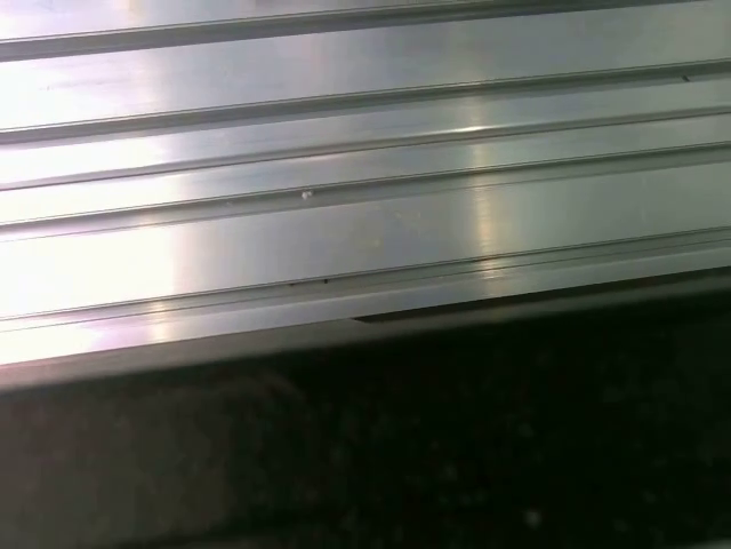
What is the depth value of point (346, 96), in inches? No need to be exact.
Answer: It's about 8 in away.
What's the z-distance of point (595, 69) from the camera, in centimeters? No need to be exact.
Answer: Roughly 21 cm from the viewpoint.
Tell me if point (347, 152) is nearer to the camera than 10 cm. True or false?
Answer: false
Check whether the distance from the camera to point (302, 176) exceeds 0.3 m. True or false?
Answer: false
